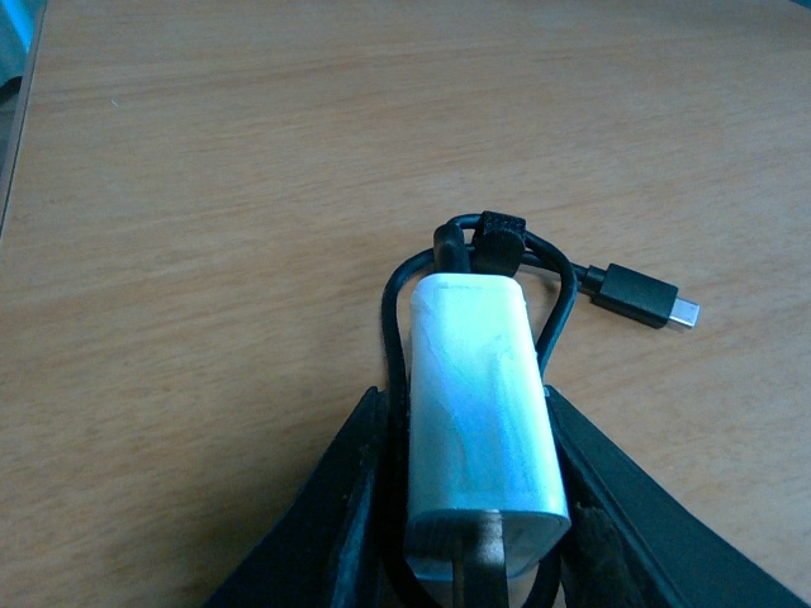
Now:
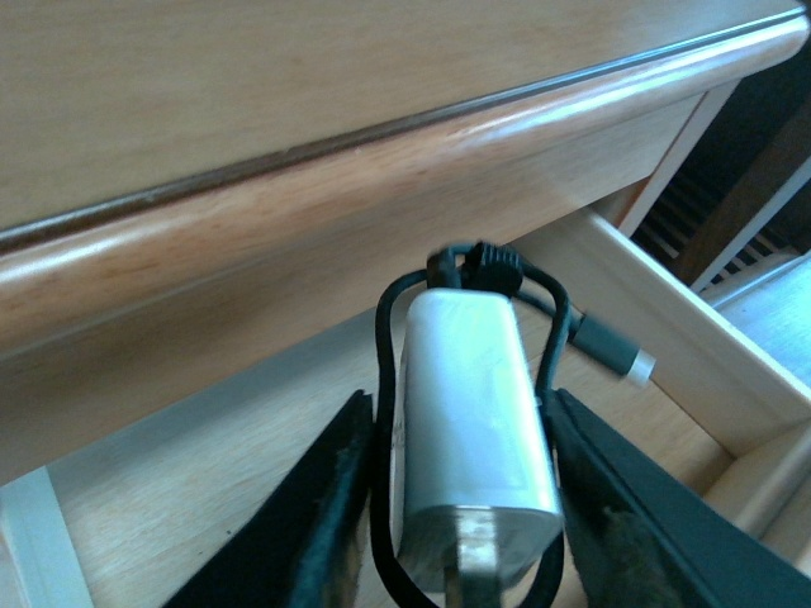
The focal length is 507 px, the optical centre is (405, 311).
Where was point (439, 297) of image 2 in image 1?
moved
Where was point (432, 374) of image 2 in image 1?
moved
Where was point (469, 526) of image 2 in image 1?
moved
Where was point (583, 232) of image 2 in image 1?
out of view
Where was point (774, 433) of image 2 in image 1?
out of view
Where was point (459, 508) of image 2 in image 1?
moved
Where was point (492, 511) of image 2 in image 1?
moved
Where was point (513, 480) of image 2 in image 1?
moved
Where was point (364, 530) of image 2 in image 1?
on the gripper
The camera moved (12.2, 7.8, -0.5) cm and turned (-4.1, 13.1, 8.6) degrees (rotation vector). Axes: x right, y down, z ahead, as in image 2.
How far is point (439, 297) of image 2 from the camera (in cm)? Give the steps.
Match in image 1: it moved, so can't triangulate
Depth by eye ≈ 10.3 cm
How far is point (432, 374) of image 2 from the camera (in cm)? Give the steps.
Match in image 1: it moved, so can't triangulate
Depth by eye ≈ 9.0 cm
